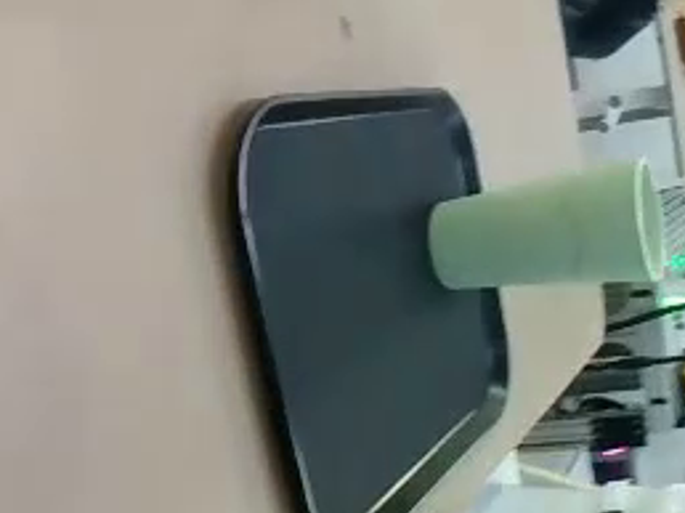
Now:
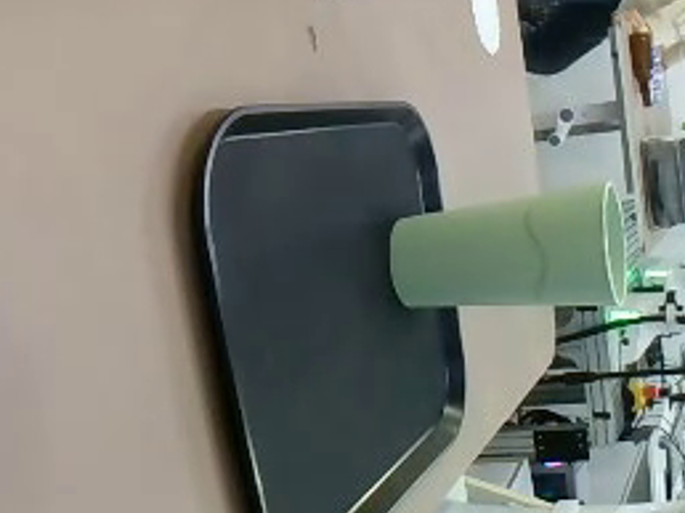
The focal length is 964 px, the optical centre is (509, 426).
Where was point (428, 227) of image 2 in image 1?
[468, 209]
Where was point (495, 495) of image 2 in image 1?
[550, 481]
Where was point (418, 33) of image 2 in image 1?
[452, 21]
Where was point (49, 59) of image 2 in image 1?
[82, 56]
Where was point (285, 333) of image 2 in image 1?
[325, 315]
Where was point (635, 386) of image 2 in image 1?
out of view
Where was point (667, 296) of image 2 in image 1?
out of view
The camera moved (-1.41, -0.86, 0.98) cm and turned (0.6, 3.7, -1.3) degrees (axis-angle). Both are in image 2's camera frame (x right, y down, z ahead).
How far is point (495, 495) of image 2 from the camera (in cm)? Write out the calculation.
In image 1: (550, 481)
Lens distortion: small
With the camera's turn undone = (550, 481) rotated by (-0.6, -3.7, 1.3) degrees = (486, 491)
Shift in x = 486 - 495 = -9 px, too small to triangulate
Depth by eye ≈ 115.7 cm
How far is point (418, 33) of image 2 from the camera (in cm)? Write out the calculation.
In image 1: (452, 21)
Lens distortion: too large to triangulate
Depth by eye ≈ 75.1 cm
